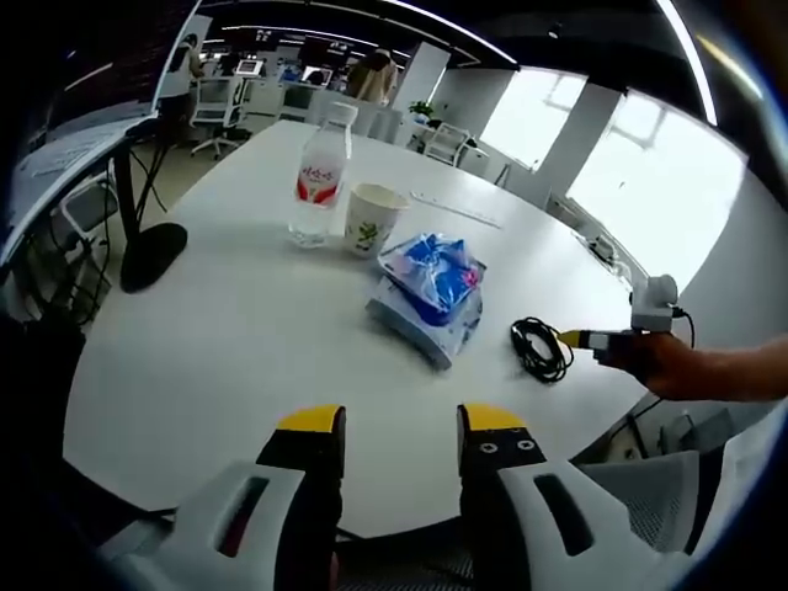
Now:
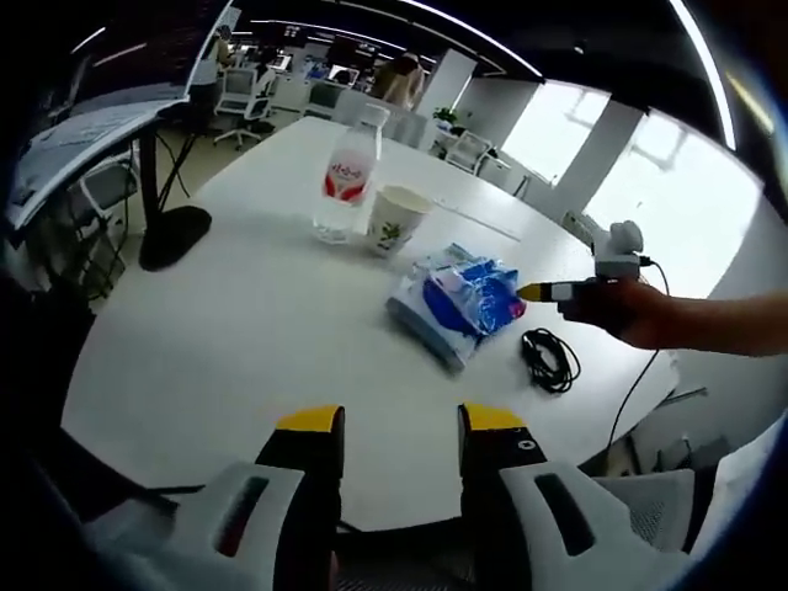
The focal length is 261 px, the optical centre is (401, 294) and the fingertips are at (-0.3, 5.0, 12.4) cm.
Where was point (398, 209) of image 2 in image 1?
[373, 208]
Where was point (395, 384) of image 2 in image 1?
[383, 387]
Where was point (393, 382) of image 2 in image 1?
[380, 384]
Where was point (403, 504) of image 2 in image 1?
[401, 508]
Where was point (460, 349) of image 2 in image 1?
[447, 345]
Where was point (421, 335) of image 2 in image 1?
[406, 334]
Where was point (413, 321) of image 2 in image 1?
[396, 321]
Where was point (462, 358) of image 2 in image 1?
[448, 355]
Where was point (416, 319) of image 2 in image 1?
[399, 319]
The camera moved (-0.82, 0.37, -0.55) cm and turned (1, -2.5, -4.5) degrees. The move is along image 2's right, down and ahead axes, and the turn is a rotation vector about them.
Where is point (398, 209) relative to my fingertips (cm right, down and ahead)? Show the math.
Same point in image 1: (373, 208)
Lens distortion: small
With the camera's turn undone = (373, 208) rotated by (-1, 2.5, 4.5) degrees = (391, 212)
Parallax in x = 391 − 398 = -7 px, too small to triangulate
Depth by eye ≈ 28.6 cm
Right of the camera ≈ -0.4 cm
Down from the camera ≈ -9.6 cm
Offset = (right, down, depth) − fingertips = (-0.4, -9.6, 28.6) − (-0.3, 5.0, 12.4) = (-0.1, -14.6, 16.2) cm
Between the fingers? no
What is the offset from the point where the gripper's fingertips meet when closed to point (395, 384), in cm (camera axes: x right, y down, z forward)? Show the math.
Same point in image 1: (383, 387)
Lens distortion: small
With the camera's turn undone = (383, 387) rotated by (-1, 2.5, 4.5) degrees = (387, 391)
Parallax in x = 387 − 395 = -8 px, too small to triangulate
Depth by eye ≈ 21.7 cm
Right of the camera ≈ -0.5 cm
Down from the camera ≈ 7.9 cm
Offset = (right, down, depth) − fingertips = (-0.5, 7.9, 21.7) − (-0.3, 5.0, 12.4) = (-0.2, 2.9, 9.3) cm
Between the fingers? no
